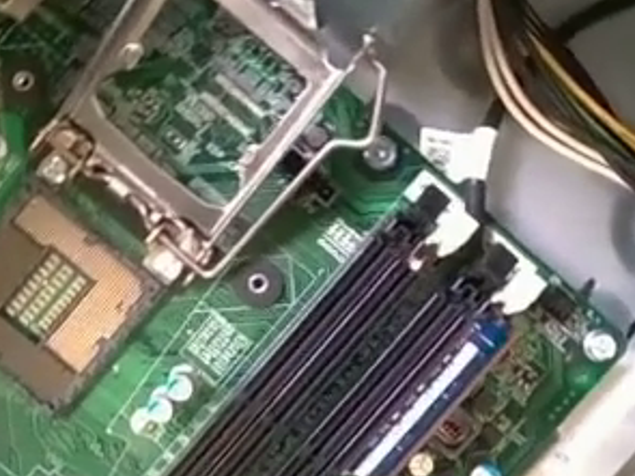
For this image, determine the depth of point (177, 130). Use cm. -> 20.5 cm
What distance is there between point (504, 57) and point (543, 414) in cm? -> 8.8 cm
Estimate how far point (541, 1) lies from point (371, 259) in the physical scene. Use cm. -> 7.8 cm
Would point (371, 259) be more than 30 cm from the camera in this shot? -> no
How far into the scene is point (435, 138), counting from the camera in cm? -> 21.4 cm
